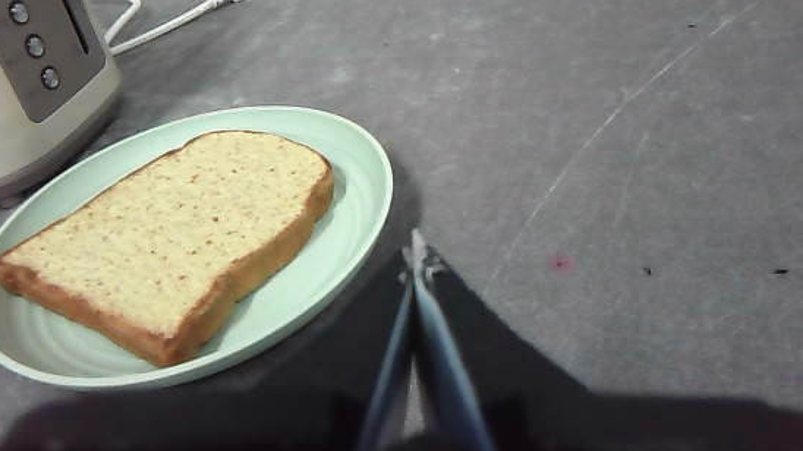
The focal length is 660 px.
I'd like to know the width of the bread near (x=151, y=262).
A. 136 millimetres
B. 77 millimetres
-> A. 136 millimetres
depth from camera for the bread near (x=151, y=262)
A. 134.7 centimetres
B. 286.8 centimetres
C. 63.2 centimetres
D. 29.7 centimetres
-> D. 29.7 centimetres
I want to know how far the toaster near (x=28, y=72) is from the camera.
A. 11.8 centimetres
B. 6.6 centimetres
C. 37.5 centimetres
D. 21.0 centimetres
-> C. 37.5 centimetres
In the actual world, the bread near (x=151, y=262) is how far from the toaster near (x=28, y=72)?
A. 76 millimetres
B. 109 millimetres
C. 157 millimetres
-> C. 157 millimetres
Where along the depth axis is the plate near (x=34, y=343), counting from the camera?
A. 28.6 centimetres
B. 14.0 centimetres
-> A. 28.6 centimetres
